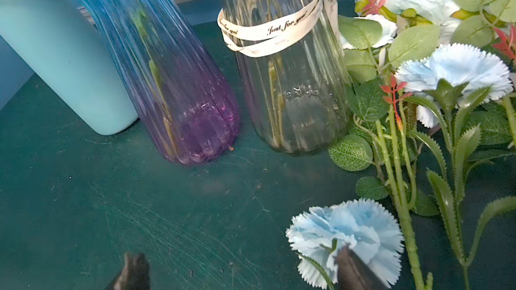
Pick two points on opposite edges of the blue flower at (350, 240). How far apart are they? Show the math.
Real span: about 7.6 cm
Edge pixels: (287, 236), (402, 245)
Span in pixels = sqrt((402 - 287)^2 + (245 - 236)^2) = 115 px
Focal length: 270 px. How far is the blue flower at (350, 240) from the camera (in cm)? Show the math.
Distance = focal length * real span / span in pixels = 270 * 7.6 / 115 = 17.8 cm
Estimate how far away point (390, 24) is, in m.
0.259
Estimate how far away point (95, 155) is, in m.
0.403
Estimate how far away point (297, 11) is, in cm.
18.2
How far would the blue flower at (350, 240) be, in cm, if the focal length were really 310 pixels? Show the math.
Distance = focal length * real span / span in pixels = 310 * 7.6 / 115 = 20.5 cm
